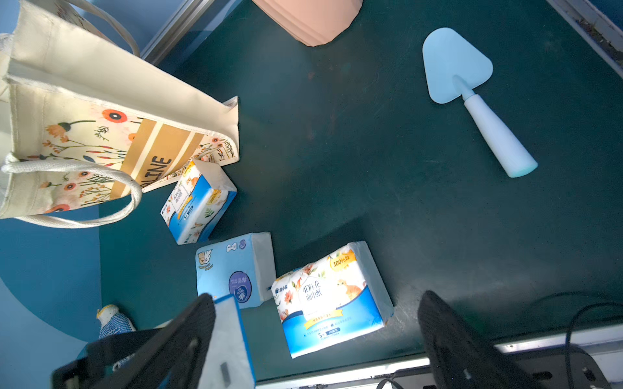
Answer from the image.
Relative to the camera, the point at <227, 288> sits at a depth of 13.9 inches.
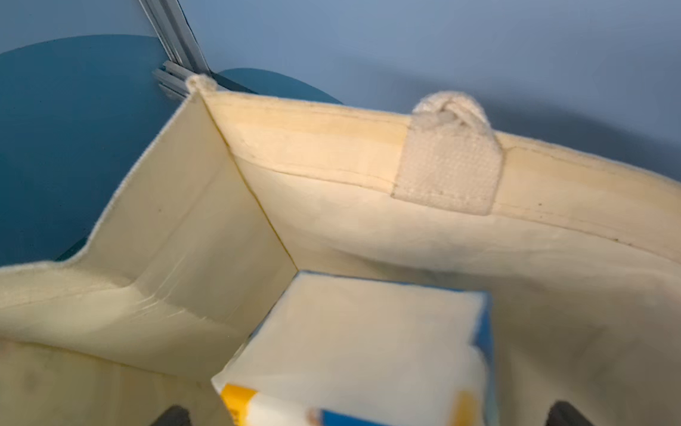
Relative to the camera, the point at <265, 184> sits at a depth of 7.0 inches.
